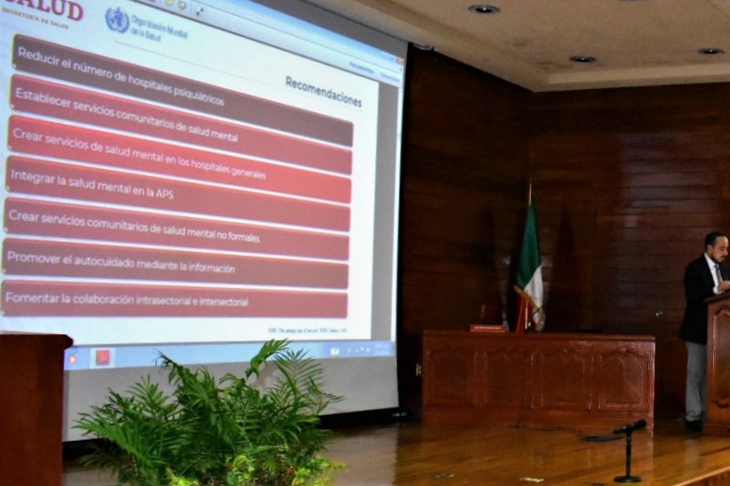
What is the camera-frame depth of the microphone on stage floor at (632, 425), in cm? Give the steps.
Opposite edges: (613, 434), (646, 421)
Actual span across the view ≈ 15.4 cm
Span in the image = √((646 - 613)² + (434 - 421)²) = 35 px
Focal length ≈ 1140 px
Depth = focal length · actual span / span in the image = 1140 · 15.4 / 35 = 501.6 cm
